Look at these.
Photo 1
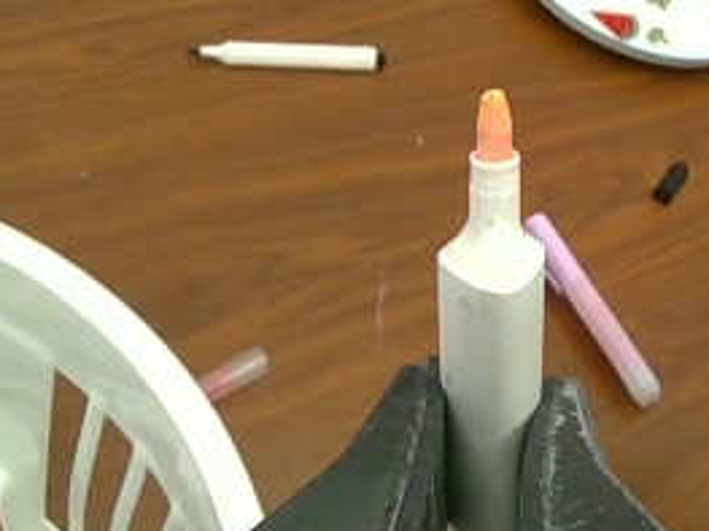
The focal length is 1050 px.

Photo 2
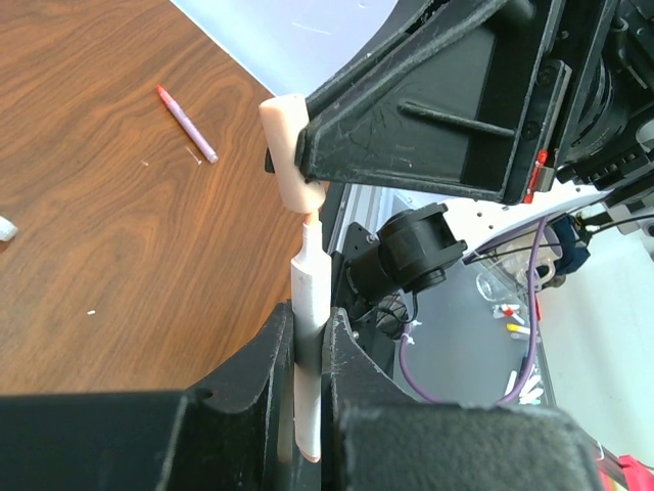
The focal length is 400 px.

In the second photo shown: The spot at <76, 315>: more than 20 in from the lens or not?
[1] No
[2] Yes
1
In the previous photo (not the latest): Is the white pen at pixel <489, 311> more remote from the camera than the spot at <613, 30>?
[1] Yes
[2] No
2
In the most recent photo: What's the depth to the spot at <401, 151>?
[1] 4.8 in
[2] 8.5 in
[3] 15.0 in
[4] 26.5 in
1
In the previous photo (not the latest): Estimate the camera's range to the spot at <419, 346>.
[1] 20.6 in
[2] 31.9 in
1
